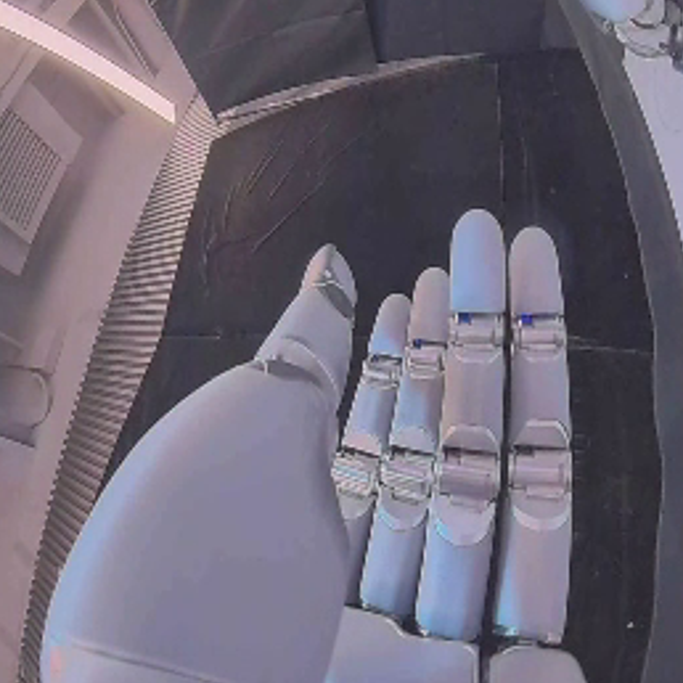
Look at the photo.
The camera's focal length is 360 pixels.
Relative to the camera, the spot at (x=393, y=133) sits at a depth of 1.061 m.
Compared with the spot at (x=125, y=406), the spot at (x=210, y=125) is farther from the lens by 0.451 m.
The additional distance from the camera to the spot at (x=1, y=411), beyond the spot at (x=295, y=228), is 0.287 m.
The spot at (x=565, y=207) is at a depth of 0.778 m.
